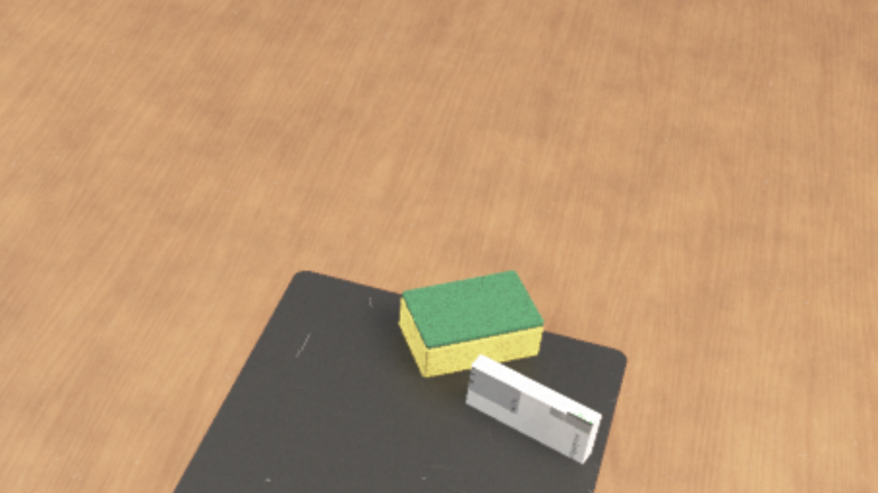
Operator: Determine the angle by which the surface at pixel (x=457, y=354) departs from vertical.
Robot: 1 degree.
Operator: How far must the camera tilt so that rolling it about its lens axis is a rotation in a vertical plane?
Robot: 41 degrees.
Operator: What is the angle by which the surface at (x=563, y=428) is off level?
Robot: 90 degrees.
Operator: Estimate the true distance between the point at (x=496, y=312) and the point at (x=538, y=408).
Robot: 10 cm.
